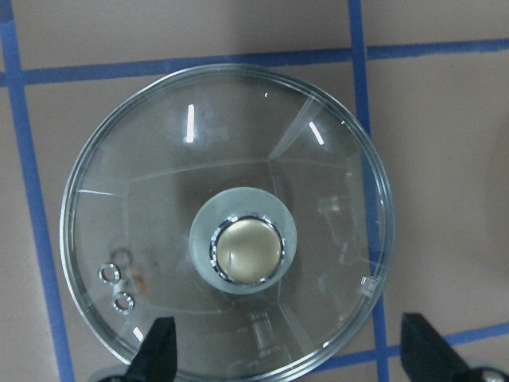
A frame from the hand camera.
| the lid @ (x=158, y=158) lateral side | Left |
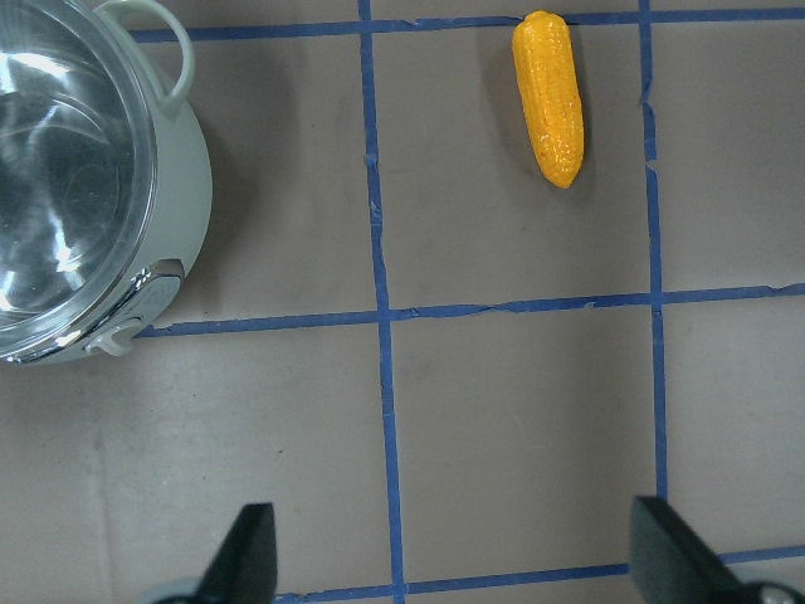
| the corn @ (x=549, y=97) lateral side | Right |
